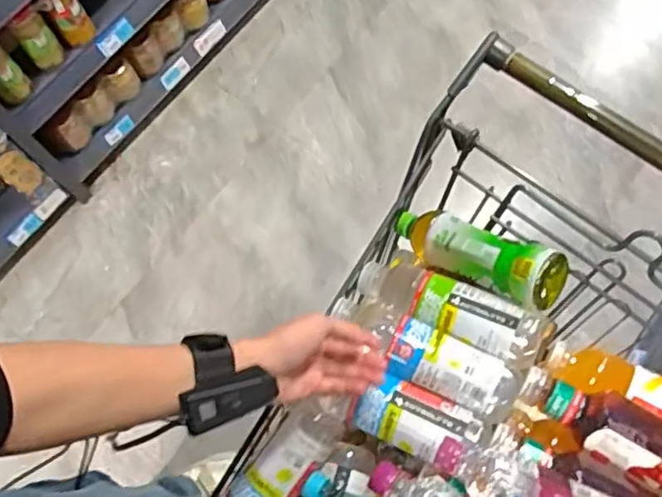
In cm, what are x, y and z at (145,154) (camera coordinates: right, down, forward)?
(-49.2, -24.8, 168.2)

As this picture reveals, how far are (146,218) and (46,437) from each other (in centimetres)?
129.9

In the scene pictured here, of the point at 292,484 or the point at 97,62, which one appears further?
the point at 97,62

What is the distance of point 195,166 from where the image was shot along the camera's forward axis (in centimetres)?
169.9

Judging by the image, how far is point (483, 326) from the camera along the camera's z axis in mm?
672

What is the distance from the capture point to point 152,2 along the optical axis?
4.564 ft

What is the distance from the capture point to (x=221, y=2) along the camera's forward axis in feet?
5.407

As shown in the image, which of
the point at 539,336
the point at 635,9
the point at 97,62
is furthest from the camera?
the point at 635,9

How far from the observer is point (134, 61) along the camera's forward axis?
1.523m

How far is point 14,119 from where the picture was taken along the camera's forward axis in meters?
1.294

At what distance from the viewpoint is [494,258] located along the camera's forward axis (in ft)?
2.251

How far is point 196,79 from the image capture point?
173.2 cm

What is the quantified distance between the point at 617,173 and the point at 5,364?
1.562 m

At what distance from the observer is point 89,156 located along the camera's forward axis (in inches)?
60.83

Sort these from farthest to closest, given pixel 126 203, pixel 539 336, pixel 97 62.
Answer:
pixel 126 203
pixel 97 62
pixel 539 336

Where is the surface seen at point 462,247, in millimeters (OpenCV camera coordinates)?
(147, -1, 711)

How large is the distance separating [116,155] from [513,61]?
120.6 centimetres

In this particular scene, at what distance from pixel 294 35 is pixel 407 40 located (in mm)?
315

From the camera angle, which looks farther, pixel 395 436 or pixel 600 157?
pixel 600 157

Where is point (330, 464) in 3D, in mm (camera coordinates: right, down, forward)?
(-1, 231, 679)

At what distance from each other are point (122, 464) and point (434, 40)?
131.2cm

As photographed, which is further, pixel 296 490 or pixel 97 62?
pixel 97 62

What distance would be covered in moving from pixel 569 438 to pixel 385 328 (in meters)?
0.232
